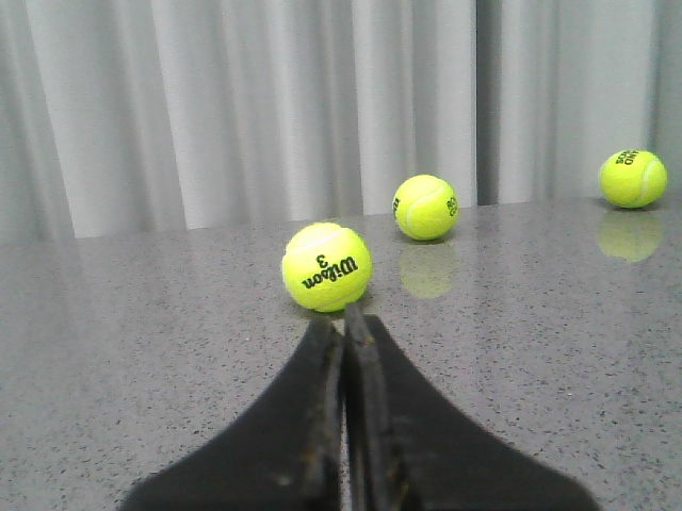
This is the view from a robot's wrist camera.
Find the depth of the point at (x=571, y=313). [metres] 0.367
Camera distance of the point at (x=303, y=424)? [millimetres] 70
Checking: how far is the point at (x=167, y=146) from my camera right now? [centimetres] 65.0
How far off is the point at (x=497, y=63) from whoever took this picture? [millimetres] 637
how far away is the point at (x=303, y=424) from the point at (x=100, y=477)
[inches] 9.0
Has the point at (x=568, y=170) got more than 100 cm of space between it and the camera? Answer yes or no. no
